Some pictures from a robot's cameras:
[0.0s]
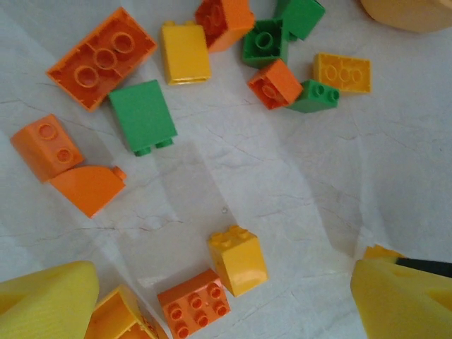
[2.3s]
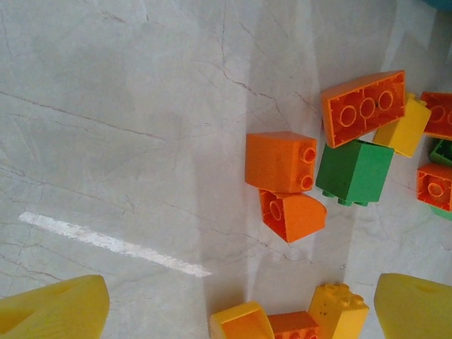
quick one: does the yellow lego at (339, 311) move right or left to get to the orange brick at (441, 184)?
right
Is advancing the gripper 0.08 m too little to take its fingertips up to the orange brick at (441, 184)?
Yes
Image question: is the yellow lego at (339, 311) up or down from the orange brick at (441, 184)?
down
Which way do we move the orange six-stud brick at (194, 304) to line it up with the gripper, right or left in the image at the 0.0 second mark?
right
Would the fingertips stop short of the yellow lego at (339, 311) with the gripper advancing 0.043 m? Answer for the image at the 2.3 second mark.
Yes
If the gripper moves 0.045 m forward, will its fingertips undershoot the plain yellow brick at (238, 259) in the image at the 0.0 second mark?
Yes
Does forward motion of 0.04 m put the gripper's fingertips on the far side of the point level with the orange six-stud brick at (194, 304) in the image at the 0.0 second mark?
No
